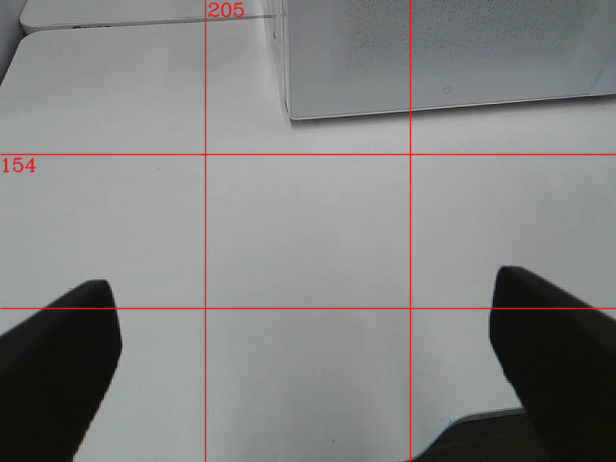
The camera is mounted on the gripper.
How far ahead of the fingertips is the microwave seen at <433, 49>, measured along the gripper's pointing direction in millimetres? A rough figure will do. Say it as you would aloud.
four hundred millimetres
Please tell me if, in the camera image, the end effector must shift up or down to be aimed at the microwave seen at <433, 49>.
up
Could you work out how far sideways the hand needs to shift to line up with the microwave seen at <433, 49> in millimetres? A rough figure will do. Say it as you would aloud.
one hundred thirty-three millimetres to the right
